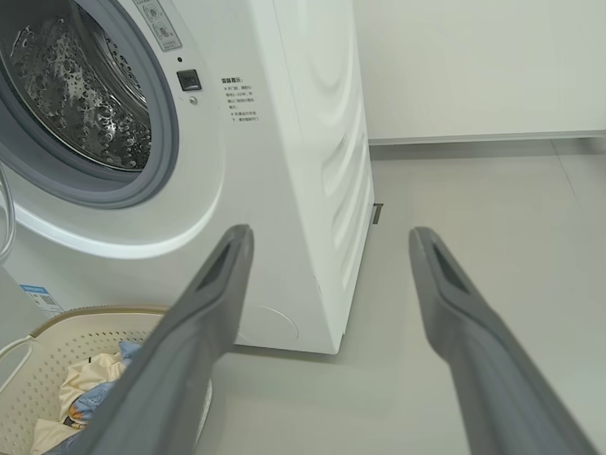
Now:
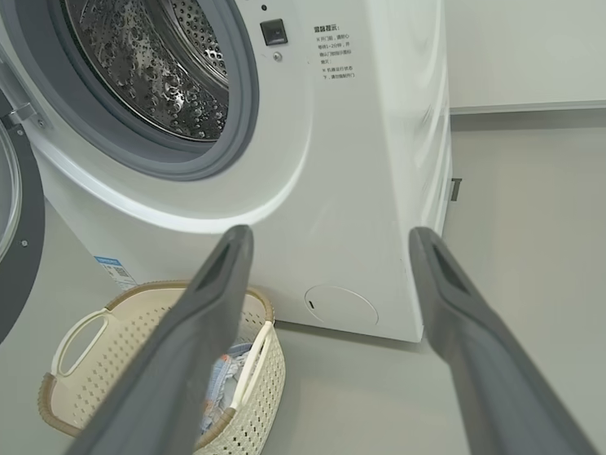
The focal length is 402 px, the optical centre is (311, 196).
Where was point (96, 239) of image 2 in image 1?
[22, 266]
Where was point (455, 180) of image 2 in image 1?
[377, 205]
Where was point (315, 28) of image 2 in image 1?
[222, 80]
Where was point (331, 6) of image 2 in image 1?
[235, 62]
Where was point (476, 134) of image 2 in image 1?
[395, 163]
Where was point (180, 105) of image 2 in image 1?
[112, 135]
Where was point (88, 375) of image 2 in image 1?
[10, 403]
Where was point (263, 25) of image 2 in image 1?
[179, 74]
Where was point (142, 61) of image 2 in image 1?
[74, 92]
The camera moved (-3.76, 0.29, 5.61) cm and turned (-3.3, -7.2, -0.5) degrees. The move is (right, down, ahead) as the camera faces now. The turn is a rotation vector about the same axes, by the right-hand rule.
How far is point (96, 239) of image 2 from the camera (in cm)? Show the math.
Same point in image 1: (22, 266)
Lens distortion: small
With the camera's turn undone = (22, 266) rotated by (3.3, 7.2, 0.5) degrees = (94, 236)
Shift in y = 236 - 239 = -3 px, too small to triangulate
Depth by eye ≈ 66.5 cm
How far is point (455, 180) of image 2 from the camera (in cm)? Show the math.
Same point in image 1: (377, 205)
Lens distortion: small
With the camera's turn undone = (377, 205) rotated by (3.3, 7.2, 0.5) degrees = (430, 183)
Shift in x = 430 - 455 = -25 px
Pixels from centre = 430 - 311 = 119 px
Depth = (focal length * move right - pixels from centre * move ahead) / shift = (402 * (-3.76) - 119 * 5.61) / (-25) = (-1511.52 - 667.59) / (-25) = -2179.11 / (-25) = 87.2 cm
